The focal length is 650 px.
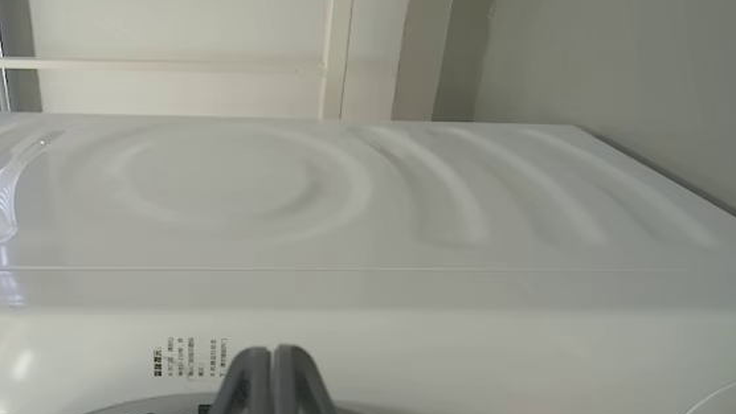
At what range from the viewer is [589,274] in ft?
1.420

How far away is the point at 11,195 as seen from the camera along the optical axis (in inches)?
18.05

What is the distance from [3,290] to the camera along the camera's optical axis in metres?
0.354

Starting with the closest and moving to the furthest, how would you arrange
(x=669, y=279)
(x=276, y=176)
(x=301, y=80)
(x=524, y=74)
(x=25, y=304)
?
(x=25, y=304)
(x=669, y=279)
(x=276, y=176)
(x=524, y=74)
(x=301, y=80)

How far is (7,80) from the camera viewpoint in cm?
93.4

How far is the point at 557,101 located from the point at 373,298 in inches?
17.97

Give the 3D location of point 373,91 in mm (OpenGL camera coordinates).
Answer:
(9, 179, -1055)

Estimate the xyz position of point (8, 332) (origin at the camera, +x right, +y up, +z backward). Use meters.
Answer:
(-0.205, -0.072, -0.341)

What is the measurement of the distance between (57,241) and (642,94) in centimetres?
52.8

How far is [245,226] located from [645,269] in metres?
0.261

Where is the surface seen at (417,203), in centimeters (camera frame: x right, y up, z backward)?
(3.7, 0.2, -50.5)

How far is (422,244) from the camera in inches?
17.65

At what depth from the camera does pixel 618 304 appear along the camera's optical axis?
404 mm

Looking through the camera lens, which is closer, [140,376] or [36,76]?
[140,376]

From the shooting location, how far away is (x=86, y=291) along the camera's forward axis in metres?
0.361

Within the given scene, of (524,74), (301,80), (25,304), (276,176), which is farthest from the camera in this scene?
(301,80)

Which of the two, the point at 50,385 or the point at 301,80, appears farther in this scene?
the point at 301,80

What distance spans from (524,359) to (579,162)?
0.263 metres

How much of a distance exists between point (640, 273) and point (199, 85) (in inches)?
28.92

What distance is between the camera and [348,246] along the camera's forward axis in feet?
1.429

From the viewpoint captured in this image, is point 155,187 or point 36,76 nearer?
point 155,187

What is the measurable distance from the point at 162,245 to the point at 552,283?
248 mm

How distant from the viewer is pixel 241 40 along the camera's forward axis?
3.190 feet
